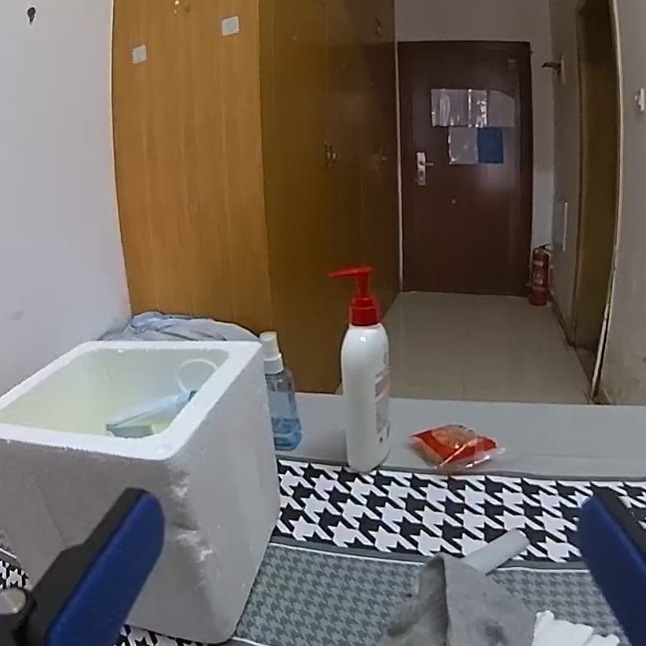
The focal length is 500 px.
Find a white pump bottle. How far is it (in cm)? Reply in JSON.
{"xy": [366, 398], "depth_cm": 46.6}
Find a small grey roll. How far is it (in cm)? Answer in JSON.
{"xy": [494, 553], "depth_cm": 36.2}
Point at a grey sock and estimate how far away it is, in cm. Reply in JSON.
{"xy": [463, 626], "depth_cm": 25.4}
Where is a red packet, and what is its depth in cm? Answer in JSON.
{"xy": [454, 444], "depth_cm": 49.5}
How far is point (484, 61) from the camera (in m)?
3.315
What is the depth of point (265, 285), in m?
1.578
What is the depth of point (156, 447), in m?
0.242
